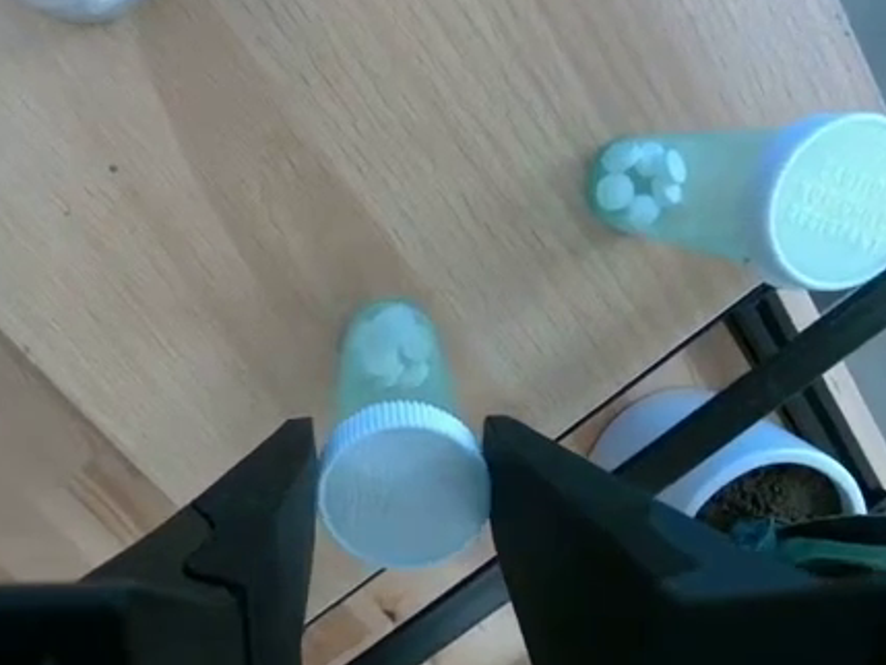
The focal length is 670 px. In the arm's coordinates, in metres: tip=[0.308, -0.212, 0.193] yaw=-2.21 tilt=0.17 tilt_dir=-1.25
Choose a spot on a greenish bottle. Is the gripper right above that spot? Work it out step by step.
Greenish bottle: pixel (391, 432)
Where the gripper would land: (409, 441)
Gap right in the picture ≈ -0.005 m
Gap up in the picture ≈ 0.007 m
Picture right, in the arm's axes = (cos(yaw), sin(yaw)) = (cos(-2.21), sin(-2.21)) = (-0.597, -0.803)
Picture up, in the arm's axes = (-sin(yaw), cos(yaw)) = (0.803, -0.597)
Move = gap right · picture right + gap up · picture up = -0.005 · (-0.597, -0.803) + 0.007 · (0.803, -0.597) = (0.009, 0.000) m
Target = tip + move = (0.308, -0.212) + (0.009, 0.000) = (0.317, -0.212) m
Distance to move = √(0.009² + 0.000²) = 0.009 m
Lined up (within 0.02 m)? 0.009 < 0.02, so yes
